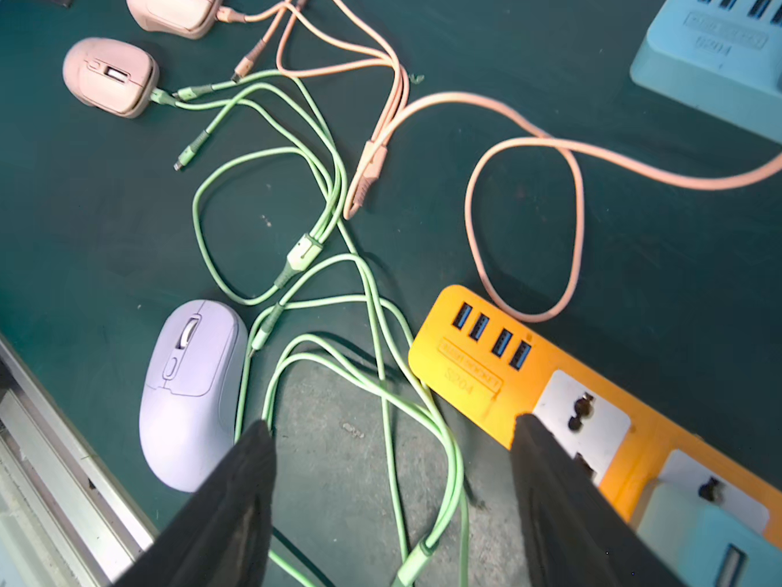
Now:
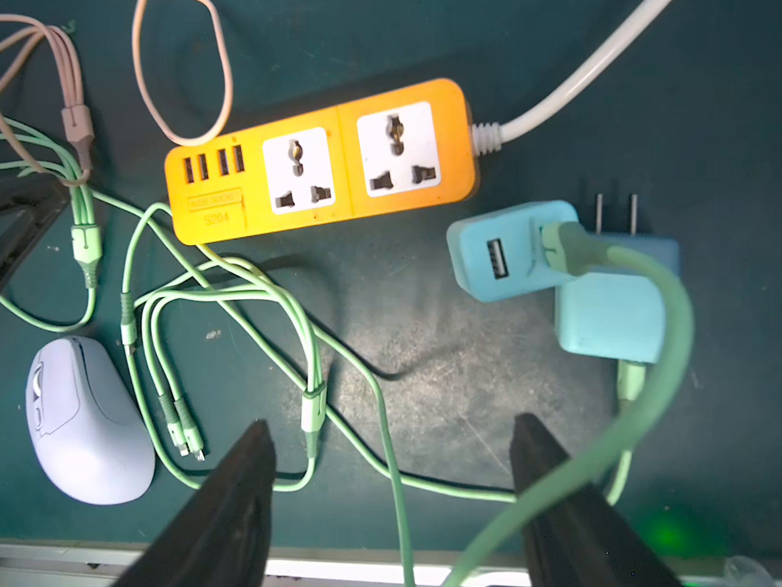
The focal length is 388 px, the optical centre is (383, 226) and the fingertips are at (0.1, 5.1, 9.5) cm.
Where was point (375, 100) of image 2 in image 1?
[704, 448]
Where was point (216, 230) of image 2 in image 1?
[451, 390]
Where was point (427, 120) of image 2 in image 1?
[759, 520]
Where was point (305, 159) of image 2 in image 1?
[588, 423]
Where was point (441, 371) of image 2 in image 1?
out of view
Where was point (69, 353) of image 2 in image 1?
[227, 333]
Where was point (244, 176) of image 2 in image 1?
[513, 374]
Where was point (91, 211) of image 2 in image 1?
[327, 234]
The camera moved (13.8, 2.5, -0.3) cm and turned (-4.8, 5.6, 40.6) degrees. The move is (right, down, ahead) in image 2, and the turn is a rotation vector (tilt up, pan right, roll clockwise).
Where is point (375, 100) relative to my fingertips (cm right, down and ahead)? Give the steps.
In image 1: (704, 448)
Lens distortion: small
Corrected for the turn = (704, 448) rotated by (4.8, -5.6, -40.6) degrees = (690, 173)
Parallax in x = 690 - 375 = 315 px
Pixels from centre = 690 - 383 = 307 px
Depth = (focal length · move right - pixels from centre · move ahead) / parallax = (388 · 13.8 - 307 · (-0.3)) / 315 = (5354.4 - (-92.1)) / 315 = 5446.5 / 315 = 17.3 cm
Right of the camera ≈ -0.3 cm
Down from the camera ≈ -5.2 cm
From the fingertips = (right, down, depth) - fingertips = (-0.3, -5.2, 17.3) - (0.1, 5.1, 9.5) = (-0.4, -10.3, 7.8) cm
Would the fingertips close on that exact spot? no
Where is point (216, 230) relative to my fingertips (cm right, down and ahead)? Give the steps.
In image 1: (451, 390)
Lens distortion: small
Corrected for the turn = (451, 390) rotated by (4.8, -5.6, -40.6) degrees = (489, 286)
Parallax in x = 489 - 216 = 273 px
Pixels from centre = 489 - 383 = 106 px
Depth = (focal length · move right - pixels from centre · move ahead) / parallax = (388 · 13.8 - 106 · (-0.3)) / 273 = (5354.4 - (-31.8)) / 273 = 5386.2 / 273 = 19.7 cm
Right of the camera = (x - centre x) · depth / focal length = (216 - 383) · 19.7 / 388 = -8.5 cm
Down from the camera = (y - centre y) · depth / focal length = (230 - 226) · 19.7 / 388 = 0.2 cm
From the fingertips = (right, down, depth) - fingertips = (-8.5, 0.2, 19.7) - (0.1, 5.1, 9.5) = (-8.6, -4.9, 10.2) cm
Would the fingertips close on that exact spot? no
